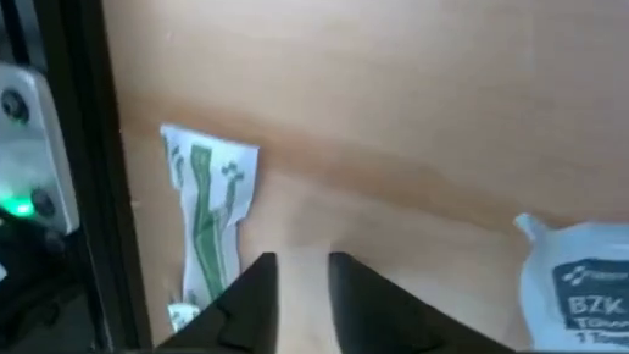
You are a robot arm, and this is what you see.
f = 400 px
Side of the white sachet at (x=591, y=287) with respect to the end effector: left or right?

Right!

